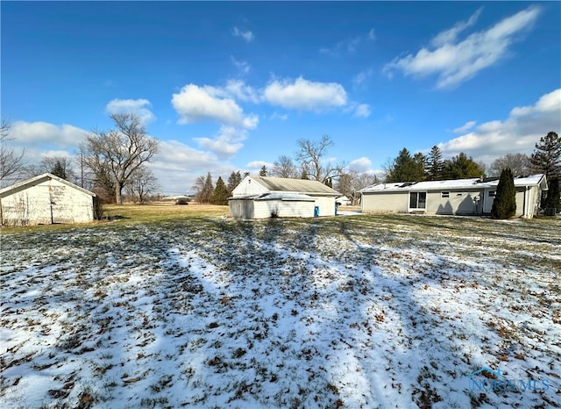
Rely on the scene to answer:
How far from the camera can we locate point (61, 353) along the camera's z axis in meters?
3.06

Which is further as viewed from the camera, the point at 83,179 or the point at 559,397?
the point at 83,179

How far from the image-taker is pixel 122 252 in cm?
746

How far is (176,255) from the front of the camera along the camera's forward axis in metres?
7.17

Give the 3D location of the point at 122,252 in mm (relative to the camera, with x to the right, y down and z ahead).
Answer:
(-4689, 1416, 7461)

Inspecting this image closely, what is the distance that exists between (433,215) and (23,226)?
2769 cm

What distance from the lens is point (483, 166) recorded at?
53000mm

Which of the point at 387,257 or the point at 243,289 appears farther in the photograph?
the point at 387,257

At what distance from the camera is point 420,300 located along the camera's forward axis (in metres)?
4.46

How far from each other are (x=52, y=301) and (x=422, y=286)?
22.2 feet

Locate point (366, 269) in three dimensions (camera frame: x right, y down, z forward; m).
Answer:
(2.05, 1.55, 5.98)

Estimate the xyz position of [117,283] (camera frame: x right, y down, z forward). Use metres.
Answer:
(-3.32, 1.60, 5.14)

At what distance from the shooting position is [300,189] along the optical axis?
23609 millimetres

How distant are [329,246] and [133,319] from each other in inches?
236

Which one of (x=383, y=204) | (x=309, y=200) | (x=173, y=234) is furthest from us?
(x=383, y=204)

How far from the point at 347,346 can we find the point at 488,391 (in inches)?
56.2

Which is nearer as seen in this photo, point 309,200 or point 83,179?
point 309,200

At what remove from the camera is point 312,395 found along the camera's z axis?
98.1 inches

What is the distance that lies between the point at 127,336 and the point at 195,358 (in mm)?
1133

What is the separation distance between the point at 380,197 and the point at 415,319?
2253cm

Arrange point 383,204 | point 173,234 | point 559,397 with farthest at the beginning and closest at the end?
point 383,204 > point 173,234 > point 559,397

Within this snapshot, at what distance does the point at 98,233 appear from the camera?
35.3ft

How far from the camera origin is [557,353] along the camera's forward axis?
3072 millimetres
